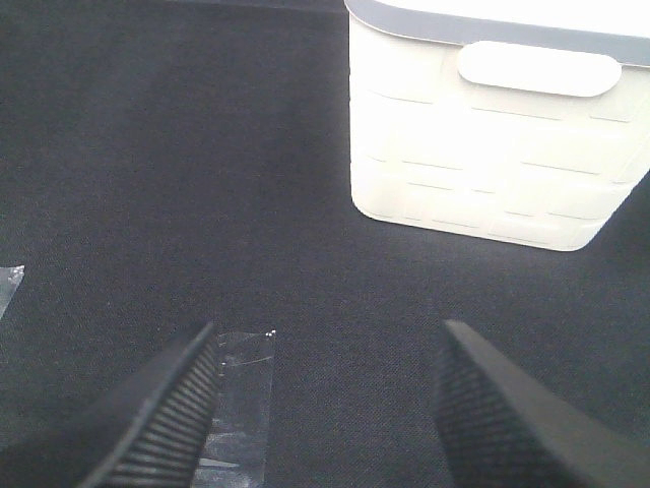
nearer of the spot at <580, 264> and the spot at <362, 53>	The spot at <362, 53>.
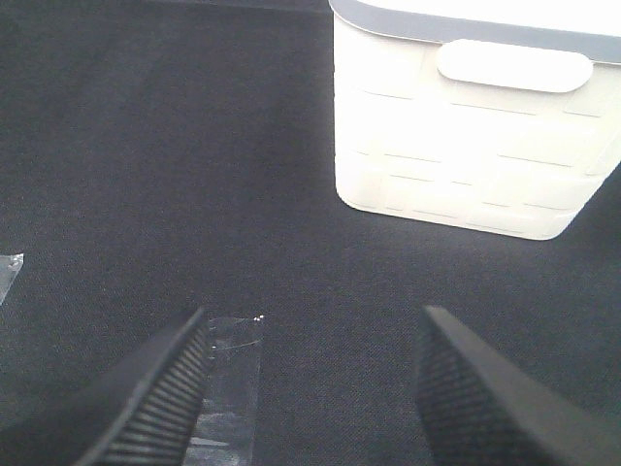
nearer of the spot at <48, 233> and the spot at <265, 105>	The spot at <48, 233>.
